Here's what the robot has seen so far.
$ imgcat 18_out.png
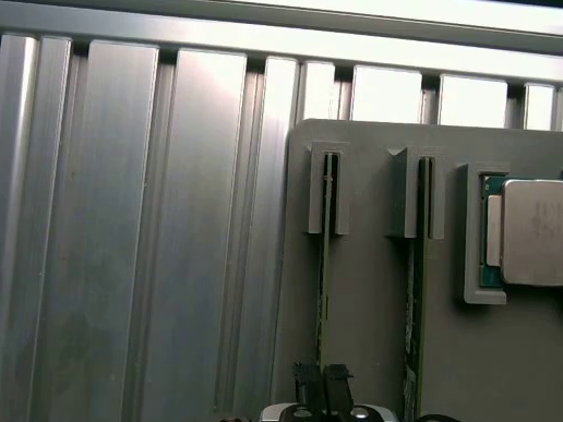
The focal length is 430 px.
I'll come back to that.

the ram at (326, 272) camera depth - 166mm
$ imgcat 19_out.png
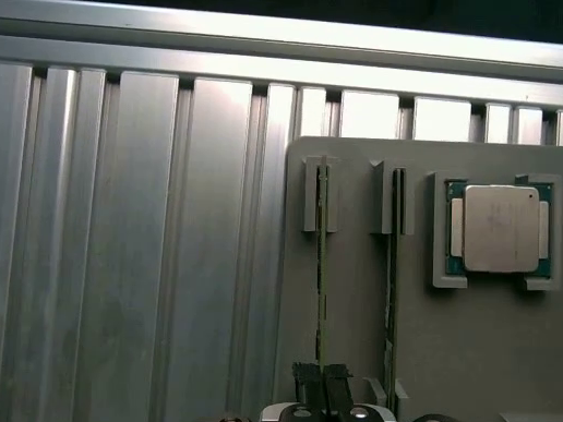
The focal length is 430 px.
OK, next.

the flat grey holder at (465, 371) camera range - 216mm
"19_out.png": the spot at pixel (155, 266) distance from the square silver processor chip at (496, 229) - 175mm
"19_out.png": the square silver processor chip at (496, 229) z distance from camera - 206mm
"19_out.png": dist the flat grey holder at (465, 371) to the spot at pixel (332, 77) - 170mm
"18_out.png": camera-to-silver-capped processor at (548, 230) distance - 167mm
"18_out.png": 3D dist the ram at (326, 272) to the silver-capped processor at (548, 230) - 91mm
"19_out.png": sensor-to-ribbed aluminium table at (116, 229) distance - 232mm
